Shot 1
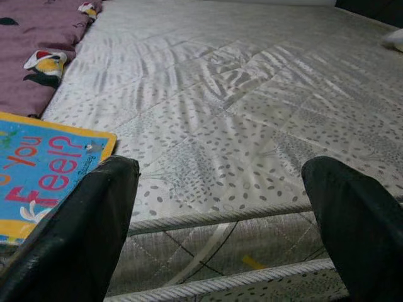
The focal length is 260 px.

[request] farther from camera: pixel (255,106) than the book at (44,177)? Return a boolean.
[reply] true
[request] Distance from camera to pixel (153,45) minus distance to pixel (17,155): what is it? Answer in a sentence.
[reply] Relative to the camera, pixel (153,45) is deeper than pixel (17,155) by 39.1 centimeters.
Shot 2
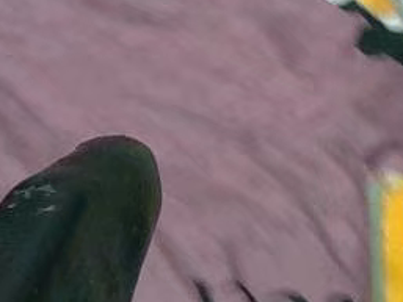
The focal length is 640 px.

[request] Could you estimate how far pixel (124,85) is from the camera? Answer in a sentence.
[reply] The distance between the lens and pixel (124,85) is 36.1 centimeters.
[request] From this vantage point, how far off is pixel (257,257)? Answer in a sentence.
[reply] The range from the camera to pixel (257,257) is 23.9 centimeters.
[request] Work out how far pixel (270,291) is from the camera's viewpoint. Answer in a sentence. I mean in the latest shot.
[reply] Seen from the camera, pixel (270,291) lies at a depth of 23.2 centimeters.
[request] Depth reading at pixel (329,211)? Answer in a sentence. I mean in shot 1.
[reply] Pixel (329,211) appears at a camera distance of 8.4 centimeters.
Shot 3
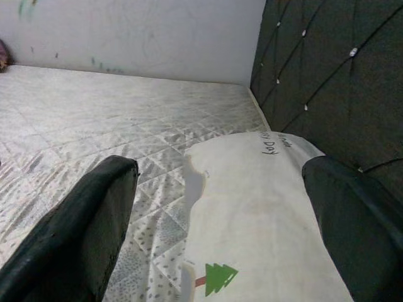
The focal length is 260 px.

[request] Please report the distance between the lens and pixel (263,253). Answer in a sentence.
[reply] The scene depth at pixel (263,253) is 32.7 centimeters.
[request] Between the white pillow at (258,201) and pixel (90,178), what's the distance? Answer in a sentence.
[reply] From the white pillow at (258,201) to pixel (90,178) it is 35.4 centimeters.
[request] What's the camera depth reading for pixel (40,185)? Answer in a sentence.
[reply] The depth of pixel (40,185) is 60.7 centimeters.
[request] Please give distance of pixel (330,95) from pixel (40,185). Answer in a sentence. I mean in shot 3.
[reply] The real-world distance between pixel (330,95) and pixel (40,185) is approximately 70.7 centimeters.
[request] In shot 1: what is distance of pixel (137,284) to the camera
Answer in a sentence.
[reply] The camera is separated from pixel (137,284) by 24.9 centimeters.
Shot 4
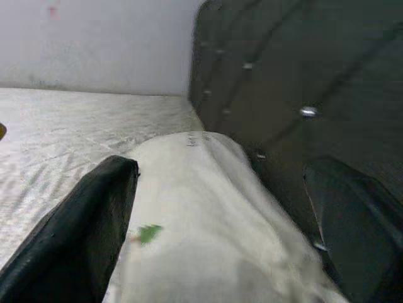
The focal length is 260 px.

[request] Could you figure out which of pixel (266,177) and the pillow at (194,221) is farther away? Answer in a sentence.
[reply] Comparing pixel (266,177) with the pillow at (194,221), the object at greater depth is pixel (266,177).
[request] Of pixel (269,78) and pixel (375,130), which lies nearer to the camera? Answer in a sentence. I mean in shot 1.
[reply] Between pixel (375,130) and pixel (269,78), the nearer to the camera turns out to be pixel (375,130).
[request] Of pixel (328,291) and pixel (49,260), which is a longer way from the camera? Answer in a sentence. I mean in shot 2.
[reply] Looking at pixel (328,291) and pixel (49,260), the one further back is pixel (328,291).
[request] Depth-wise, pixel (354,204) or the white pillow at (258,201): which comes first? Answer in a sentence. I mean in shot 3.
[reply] Of pixel (354,204) and the white pillow at (258,201), the shallower in depth is pixel (354,204).
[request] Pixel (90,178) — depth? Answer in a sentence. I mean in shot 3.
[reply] The distance from the camera to pixel (90,178) is 7.4 centimeters.
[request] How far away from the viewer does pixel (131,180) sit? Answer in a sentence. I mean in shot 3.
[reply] The depth of pixel (131,180) is 9.4 centimeters.
